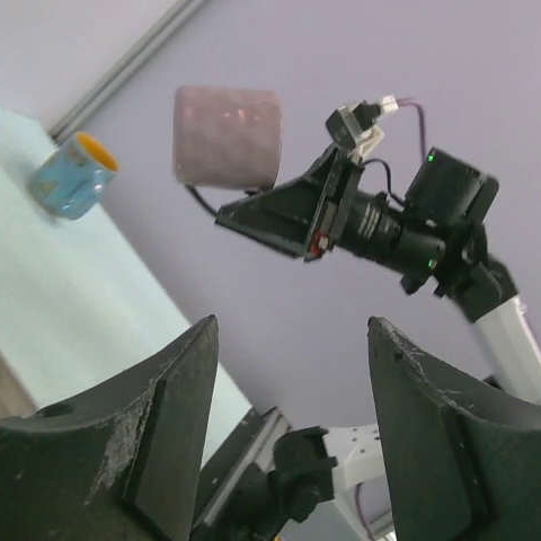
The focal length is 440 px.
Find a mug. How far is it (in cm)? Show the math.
Position in the image: (71, 180)
Edge pixels: (45, 208), (104, 149)
Span in the image = sqrt((104 - 45)^2 + (208 - 149)^2) = 83 px
Actual span ≈ 13.5 cm
Depth = focal length * actual span / span in the image = 440 * 13.5 / 83 = 71.6 cm
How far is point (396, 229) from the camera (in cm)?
39.9
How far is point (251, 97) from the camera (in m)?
0.352
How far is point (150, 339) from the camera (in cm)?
68.4
